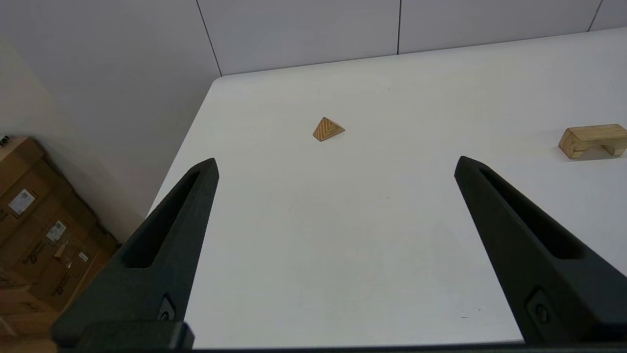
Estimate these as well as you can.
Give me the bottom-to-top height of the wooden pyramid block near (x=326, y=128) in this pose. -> 0.6 in.
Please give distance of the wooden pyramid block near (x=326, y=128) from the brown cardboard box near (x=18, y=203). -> 34.7 in.
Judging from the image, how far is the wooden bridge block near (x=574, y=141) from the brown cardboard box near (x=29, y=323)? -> 57.5 in.
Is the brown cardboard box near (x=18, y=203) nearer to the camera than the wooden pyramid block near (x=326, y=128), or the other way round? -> The wooden pyramid block.
